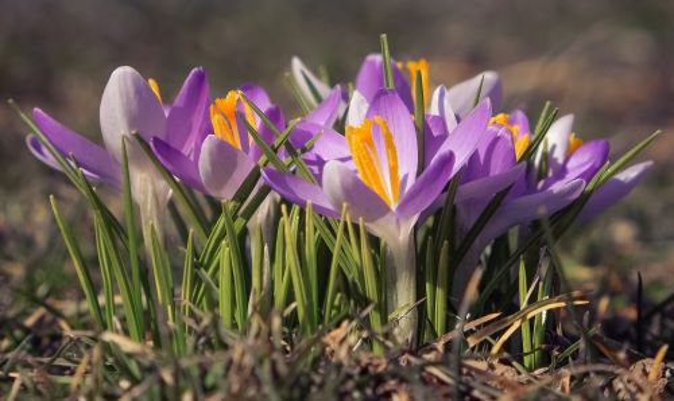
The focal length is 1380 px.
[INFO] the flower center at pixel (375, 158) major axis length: 29 mm
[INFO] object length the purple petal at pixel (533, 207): 39 mm
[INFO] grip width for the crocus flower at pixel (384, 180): 78 mm
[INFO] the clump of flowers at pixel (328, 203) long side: 207 mm
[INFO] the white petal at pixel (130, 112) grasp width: 22 mm
